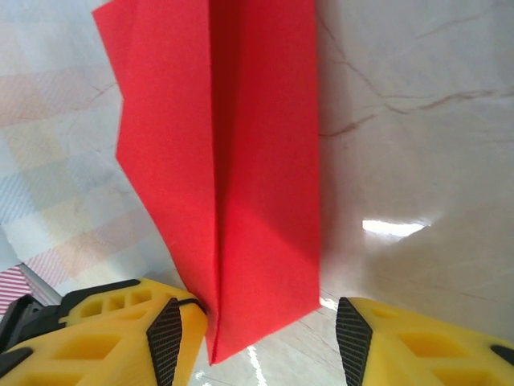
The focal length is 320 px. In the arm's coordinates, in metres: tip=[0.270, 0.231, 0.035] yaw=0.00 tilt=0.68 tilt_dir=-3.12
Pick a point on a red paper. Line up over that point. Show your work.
Red paper: pixel (217, 75)
Going straight down, the gripper lands at: (295, 276)
Error right in the image ≈ -0.029 m
Error up in the image ≈ 0.062 m
Image right, in the arm's axes = (cos(yaw), sin(yaw)) = (cos(0.00), sin(0.00)) = (1.000, 0.000)
Image up, in the arm's axes = (-sin(yaw), cos(yaw)) = (0.000, 1.000)
Move = error right × image right + error up × image up = -0.029 × (1.000, 0.000) + 0.062 × (0.000, 1.000) = (-0.029, 0.062) m
Target = tip + move = (0.270, 0.231) + (-0.029, 0.062) = (0.241, 0.293) m
Distance to move = √((-0.029)² + 0.062²) = 0.068 m
Lined up to begin with (within 0.02 m)? 0.068 ≥ 0.02, so no
